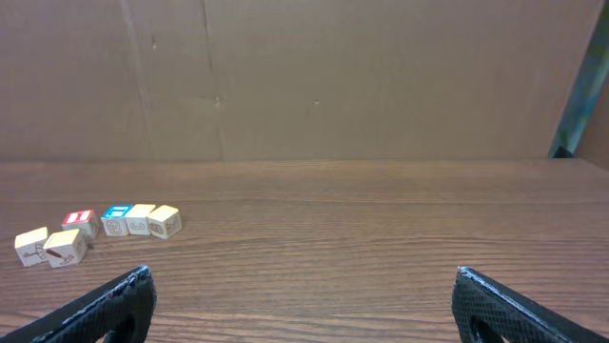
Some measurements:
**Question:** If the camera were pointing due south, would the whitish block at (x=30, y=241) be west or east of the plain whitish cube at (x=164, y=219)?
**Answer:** East

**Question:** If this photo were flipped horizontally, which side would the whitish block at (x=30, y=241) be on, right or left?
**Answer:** Right

